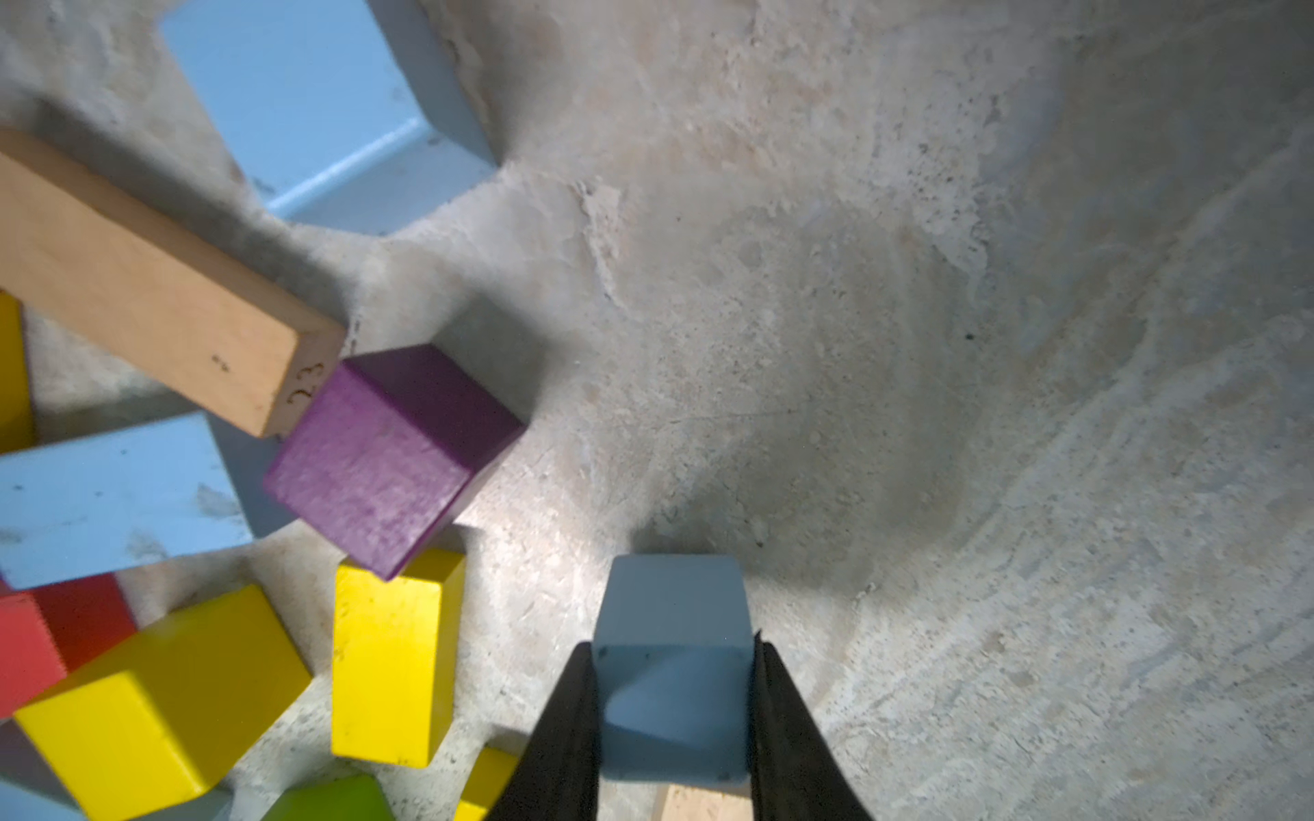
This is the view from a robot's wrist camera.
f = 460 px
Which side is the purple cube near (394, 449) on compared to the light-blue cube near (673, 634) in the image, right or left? left
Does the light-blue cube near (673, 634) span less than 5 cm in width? yes
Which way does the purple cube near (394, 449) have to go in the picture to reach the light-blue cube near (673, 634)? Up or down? down
